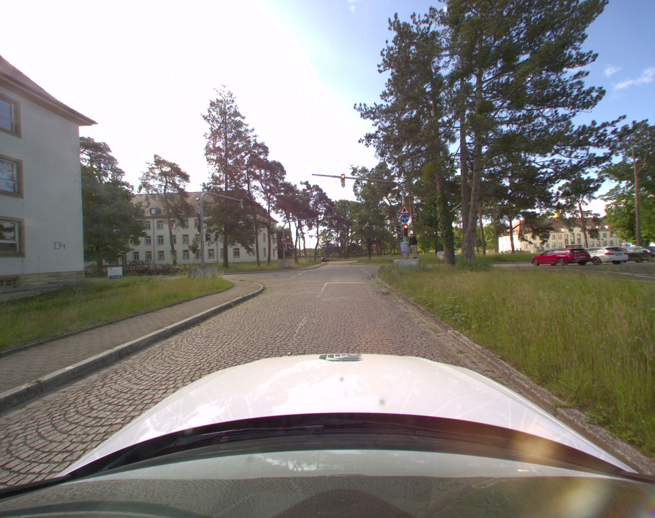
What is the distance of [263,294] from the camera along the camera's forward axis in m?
12.2

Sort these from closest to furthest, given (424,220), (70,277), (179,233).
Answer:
(70,277), (424,220), (179,233)

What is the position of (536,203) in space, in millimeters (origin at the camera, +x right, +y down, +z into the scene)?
(15410, -4003, 18340)

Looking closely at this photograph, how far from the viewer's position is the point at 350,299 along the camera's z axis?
8.88m

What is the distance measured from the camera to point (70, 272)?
1865cm

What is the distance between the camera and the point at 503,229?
74.7 meters

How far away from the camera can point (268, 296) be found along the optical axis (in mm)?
10986

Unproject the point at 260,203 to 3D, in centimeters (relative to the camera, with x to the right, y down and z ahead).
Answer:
(-934, -774, 3703)

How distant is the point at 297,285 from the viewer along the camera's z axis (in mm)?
14480

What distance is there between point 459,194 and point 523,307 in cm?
2043

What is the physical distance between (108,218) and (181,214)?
2292 centimetres

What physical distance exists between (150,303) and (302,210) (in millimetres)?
32951

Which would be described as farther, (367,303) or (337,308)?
(367,303)

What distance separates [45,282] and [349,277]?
19386 millimetres

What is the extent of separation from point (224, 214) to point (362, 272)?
18.9 meters

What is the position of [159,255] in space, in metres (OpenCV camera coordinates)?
(-38.40, -0.83, 60.97)

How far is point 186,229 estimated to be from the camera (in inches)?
2377

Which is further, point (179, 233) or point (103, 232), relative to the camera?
point (179, 233)

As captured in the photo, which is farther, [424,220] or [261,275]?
[424,220]

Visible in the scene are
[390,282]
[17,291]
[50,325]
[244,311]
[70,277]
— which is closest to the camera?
[50,325]

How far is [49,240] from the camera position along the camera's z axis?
17.5m

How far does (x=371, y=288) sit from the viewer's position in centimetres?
1206

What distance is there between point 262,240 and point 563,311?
61284mm
